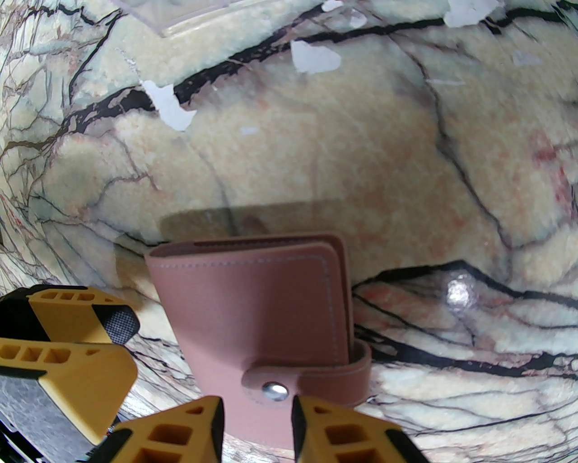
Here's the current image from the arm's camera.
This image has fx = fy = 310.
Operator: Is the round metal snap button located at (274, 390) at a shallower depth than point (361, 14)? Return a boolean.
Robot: false
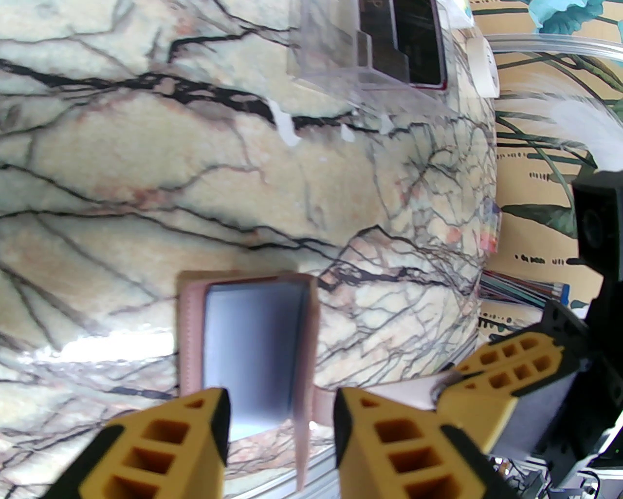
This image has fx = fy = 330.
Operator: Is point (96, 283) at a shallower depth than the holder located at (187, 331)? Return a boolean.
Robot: true
